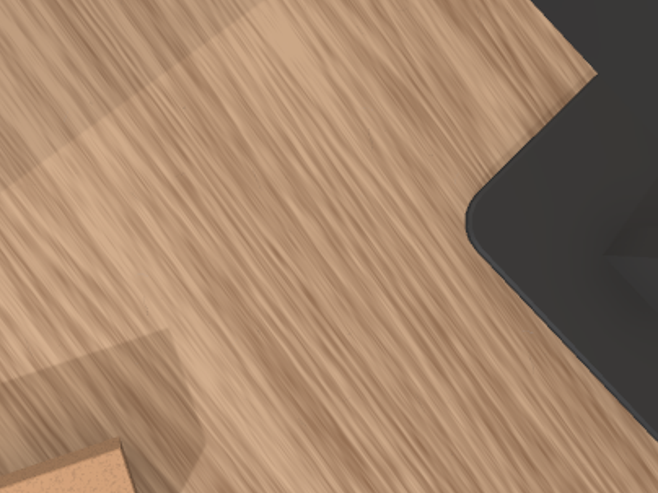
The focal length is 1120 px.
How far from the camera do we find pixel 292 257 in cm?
69.8

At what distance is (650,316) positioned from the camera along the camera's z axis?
0.73 m

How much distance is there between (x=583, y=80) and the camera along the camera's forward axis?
2.409ft

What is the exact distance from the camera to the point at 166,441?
684 millimetres

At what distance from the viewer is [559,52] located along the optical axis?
0.73 meters

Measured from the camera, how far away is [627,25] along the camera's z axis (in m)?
0.54
